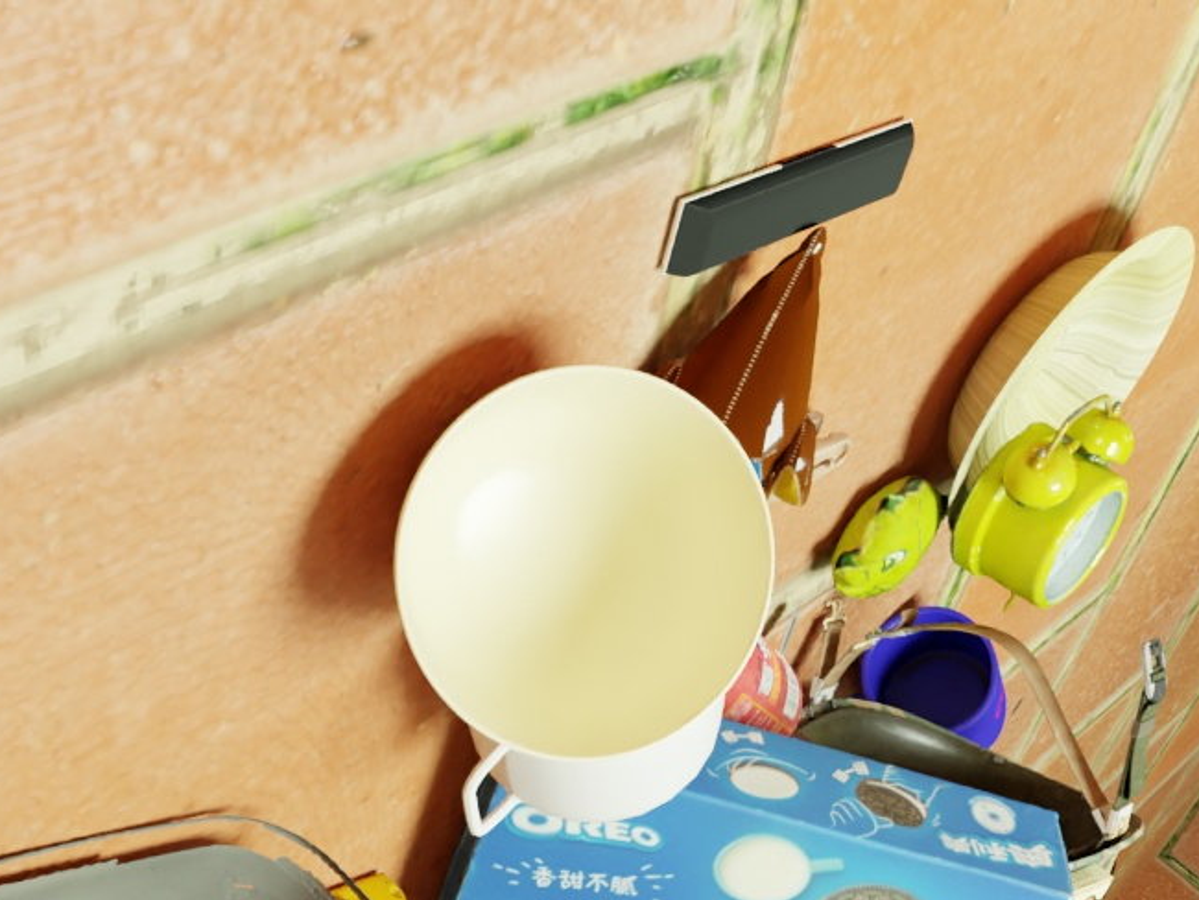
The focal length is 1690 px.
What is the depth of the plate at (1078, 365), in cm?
85.0
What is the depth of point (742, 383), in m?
0.575
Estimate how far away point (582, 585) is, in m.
0.497
